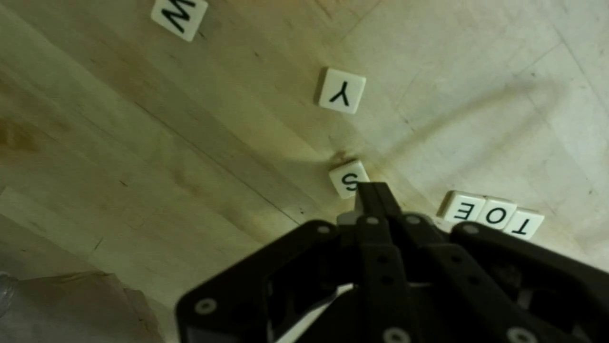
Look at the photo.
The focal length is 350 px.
Camera-to-pixel column 25, row 260 range? (Unit: millimetres) Just the number.
231
Camera-to-pixel column 213, row 303 range? (Unit: millimetres) Just the number.
87
Camera-to-pixel column 321, row 197 range? (Unit: millimetres) Just the number.
201
